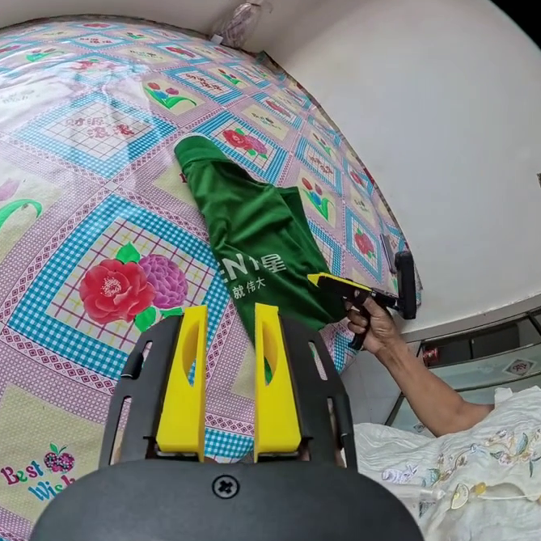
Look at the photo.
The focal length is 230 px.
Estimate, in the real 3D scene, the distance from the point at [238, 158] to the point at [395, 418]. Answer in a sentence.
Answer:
The straight-line distance between the point at [238, 158] and the point at [395, 418] is 306.5cm.
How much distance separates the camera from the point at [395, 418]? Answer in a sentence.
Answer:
The z-distance from the camera to the point at [395, 418] is 218.7cm.
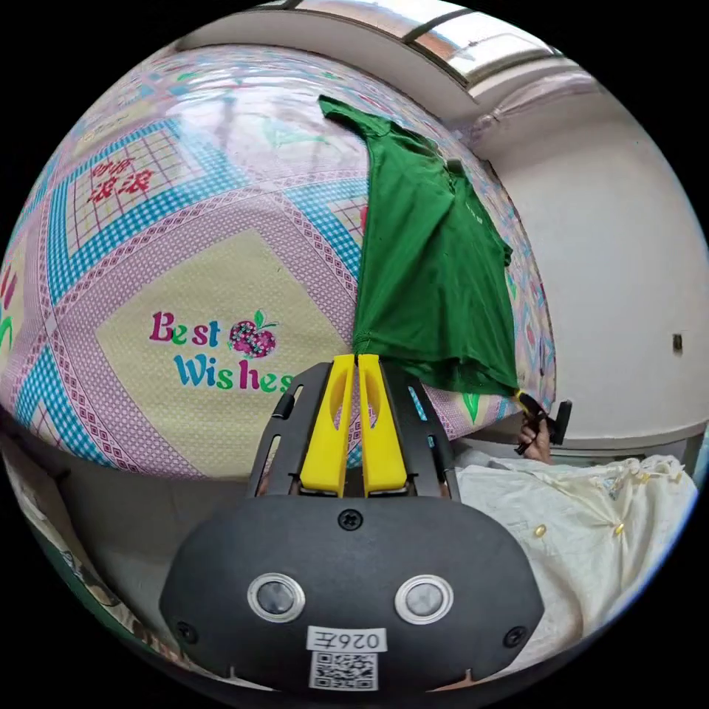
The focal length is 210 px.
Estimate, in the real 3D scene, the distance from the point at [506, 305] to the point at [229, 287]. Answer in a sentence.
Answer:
The straight-line distance between the point at [506, 305] and the point at [229, 287] is 62.0cm.
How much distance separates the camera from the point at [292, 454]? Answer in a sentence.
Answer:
The z-distance from the camera to the point at [292, 454] is 6.9cm.
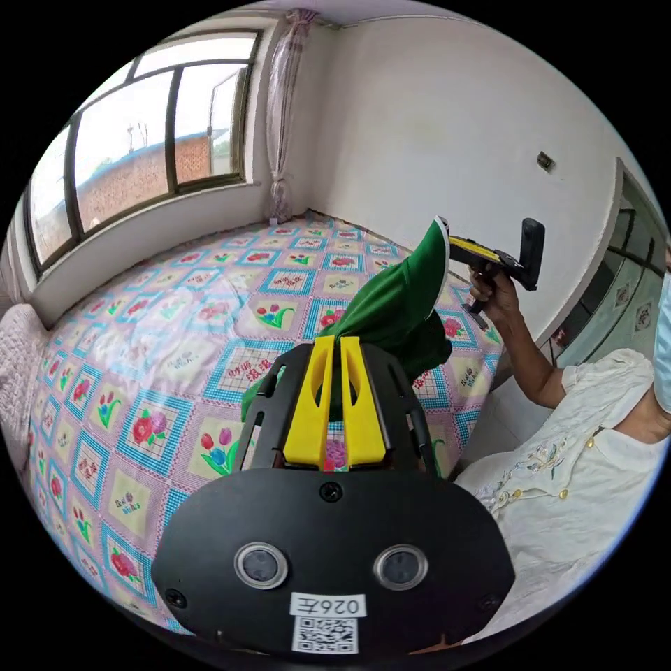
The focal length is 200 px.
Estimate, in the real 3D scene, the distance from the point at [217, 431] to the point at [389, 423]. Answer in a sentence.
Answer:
The straight-line distance between the point at [217, 431] and the point at [389, 423] is 56.4cm.
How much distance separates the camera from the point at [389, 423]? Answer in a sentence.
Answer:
The z-distance from the camera to the point at [389, 423] is 7.3cm.
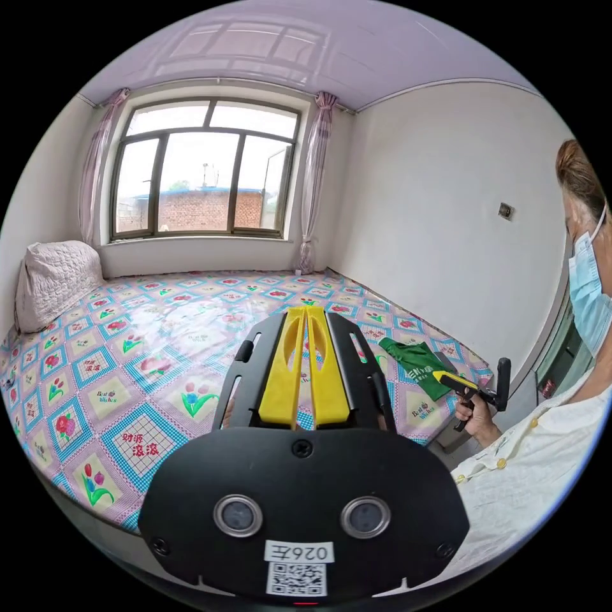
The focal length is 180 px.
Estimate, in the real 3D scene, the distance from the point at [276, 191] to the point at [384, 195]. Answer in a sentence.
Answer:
The straight-line distance between the point at [276, 191] and the point at [384, 195] is 132.0cm.
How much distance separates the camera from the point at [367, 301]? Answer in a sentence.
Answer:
The z-distance from the camera to the point at [367, 301] is 160.7cm.
